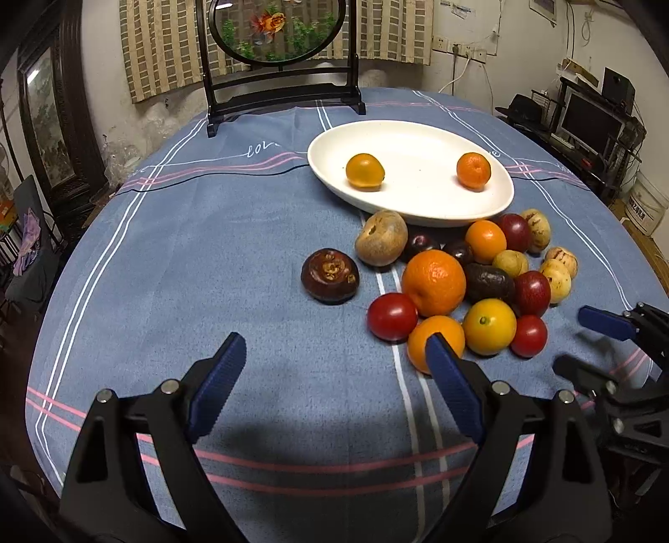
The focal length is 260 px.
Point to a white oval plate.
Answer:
[418, 209]

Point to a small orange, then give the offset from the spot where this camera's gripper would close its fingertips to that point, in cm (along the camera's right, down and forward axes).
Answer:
[473,170], offset (16.5, -14.6, 12.7)

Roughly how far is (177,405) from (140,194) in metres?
0.368

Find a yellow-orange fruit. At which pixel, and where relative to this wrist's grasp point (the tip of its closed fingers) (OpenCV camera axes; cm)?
(365, 171), offset (3.2, -13.1, 12.3)

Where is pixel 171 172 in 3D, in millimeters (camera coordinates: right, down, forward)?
(-260, -148, 331)

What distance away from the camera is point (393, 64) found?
947 mm

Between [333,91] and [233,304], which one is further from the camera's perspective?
[333,91]

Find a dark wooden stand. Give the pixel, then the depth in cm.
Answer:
[282,93], 49.8 cm

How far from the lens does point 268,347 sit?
0.162m

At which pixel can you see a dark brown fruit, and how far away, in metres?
(330, 275), 0.180 metres

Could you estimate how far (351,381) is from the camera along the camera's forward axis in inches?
5.70

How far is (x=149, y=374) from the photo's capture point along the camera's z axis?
14.0cm

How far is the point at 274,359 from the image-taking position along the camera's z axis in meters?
0.156

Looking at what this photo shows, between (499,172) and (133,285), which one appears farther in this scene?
(499,172)

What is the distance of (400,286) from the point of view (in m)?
0.193

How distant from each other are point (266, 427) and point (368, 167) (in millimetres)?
245

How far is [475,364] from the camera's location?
3.24 inches

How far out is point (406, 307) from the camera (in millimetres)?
154

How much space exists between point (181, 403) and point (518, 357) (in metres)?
0.204

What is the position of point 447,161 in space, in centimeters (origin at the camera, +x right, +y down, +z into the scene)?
(16.2, -14.9, 32.4)

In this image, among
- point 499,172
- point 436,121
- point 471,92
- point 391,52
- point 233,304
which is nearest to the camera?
point 233,304

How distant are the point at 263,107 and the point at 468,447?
2.370 feet
